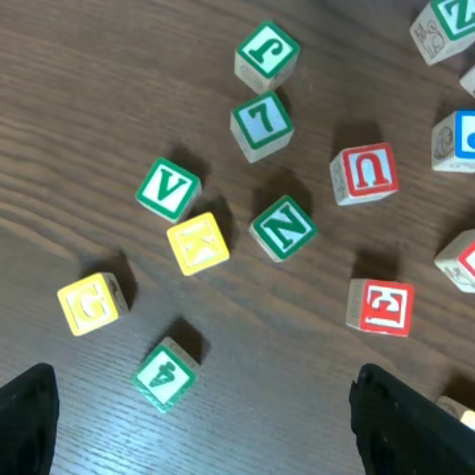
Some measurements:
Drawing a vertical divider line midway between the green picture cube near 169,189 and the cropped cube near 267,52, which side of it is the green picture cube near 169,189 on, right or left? left
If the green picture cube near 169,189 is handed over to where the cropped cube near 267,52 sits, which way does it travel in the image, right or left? right
